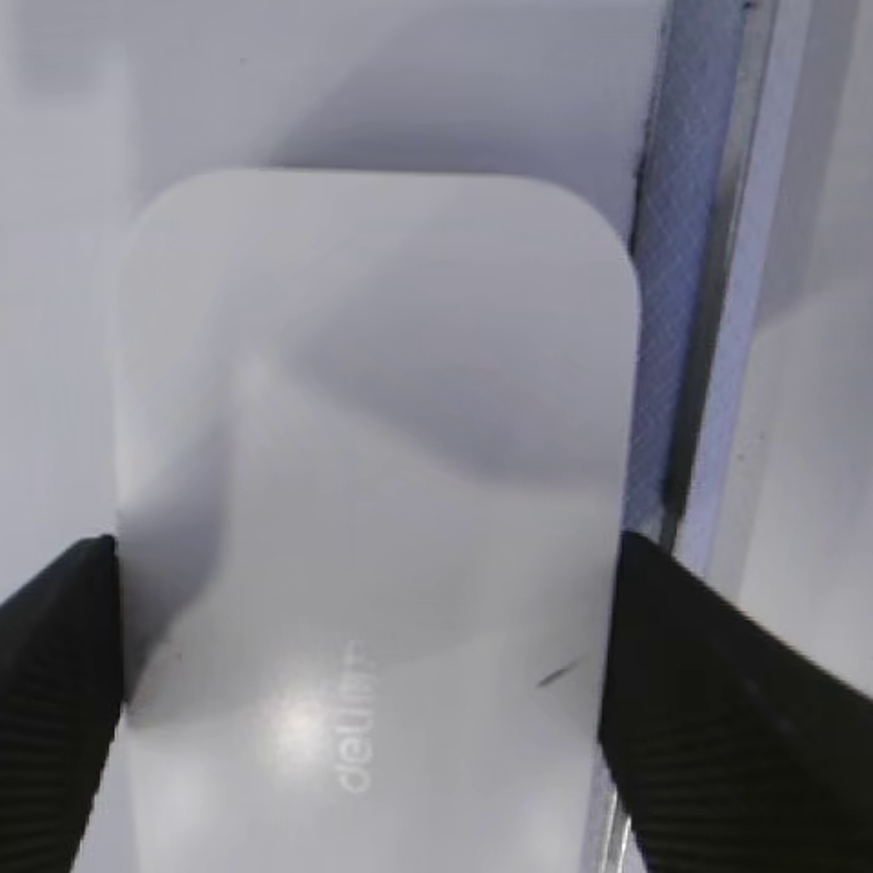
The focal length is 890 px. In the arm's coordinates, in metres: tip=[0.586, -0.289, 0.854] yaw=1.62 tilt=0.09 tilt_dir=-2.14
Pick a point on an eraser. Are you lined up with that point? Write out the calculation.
Eraser: at (375, 457)
Spot straight below the gripper: (352, 589)
Offset right in the image ≈ 0.003 m
Offset up in the image ≈ 0.024 m
Image right, in the arm's axes = (cos(yaw), sin(yaw)) = (cos(1.62), sin(1.62)) = (-0.049, 0.999)
Image up, in the arm's axes = (-sin(yaw), cos(yaw)) = (-0.999, -0.049)
Move = offset right × image right + offset up × image up = 0.003 × (-0.049, 0.999) + 0.024 × (-0.999, -0.049) = (-0.024, 0.002) m
Goal = tip + move = (0.586, -0.289) + (-0.024, 0.002) = (0.562, -0.287) m
Distance to move = √((-0.024)² + 0.002²) = 0.024 m
Lined up (within 0.02 m)? 0.024 ≥ 0.02, so no
